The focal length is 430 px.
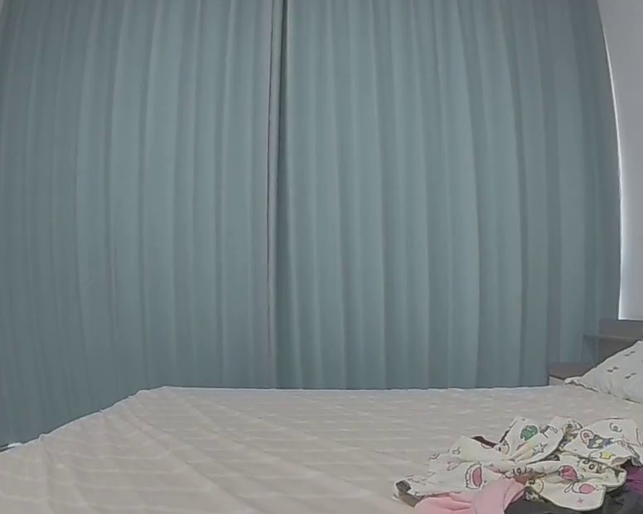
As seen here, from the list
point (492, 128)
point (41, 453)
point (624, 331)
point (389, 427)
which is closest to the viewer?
point (41, 453)

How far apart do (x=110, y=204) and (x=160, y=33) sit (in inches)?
35.62

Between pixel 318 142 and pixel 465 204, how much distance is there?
70.1 centimetres

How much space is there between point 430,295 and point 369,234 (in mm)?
372

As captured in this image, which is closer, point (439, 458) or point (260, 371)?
point (439, 458)

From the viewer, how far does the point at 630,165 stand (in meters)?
1.738

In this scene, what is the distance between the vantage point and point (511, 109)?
192.4cm

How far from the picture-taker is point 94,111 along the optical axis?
6.786 ft

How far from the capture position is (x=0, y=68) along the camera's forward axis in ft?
7.109

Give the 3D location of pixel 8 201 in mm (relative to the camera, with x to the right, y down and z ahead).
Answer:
(-1649, -372, 2055)

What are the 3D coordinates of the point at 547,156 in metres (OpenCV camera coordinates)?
(1.037, -0.514, 1.895)

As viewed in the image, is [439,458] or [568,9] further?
[568,9]

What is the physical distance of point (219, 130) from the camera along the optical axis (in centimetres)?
199.6

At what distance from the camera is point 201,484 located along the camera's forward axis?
2.028 feet

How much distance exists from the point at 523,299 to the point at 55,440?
1.843 metres

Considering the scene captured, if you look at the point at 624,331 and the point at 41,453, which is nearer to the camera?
the point at 41,453

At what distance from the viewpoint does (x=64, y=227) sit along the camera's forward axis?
6.602 ft

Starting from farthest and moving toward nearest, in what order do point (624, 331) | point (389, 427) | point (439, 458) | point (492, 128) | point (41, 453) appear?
point (492, 128), point (624, 331), point (389, 427), point (41, 453), point (439, 458)

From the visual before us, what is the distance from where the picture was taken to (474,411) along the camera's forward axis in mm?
1104

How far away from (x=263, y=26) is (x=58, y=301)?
165.6 cm

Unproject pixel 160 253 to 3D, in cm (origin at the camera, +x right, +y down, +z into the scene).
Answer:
(-73.9, -3.4, 195.1)

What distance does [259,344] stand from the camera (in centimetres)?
184.1

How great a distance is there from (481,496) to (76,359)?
6.733 ft
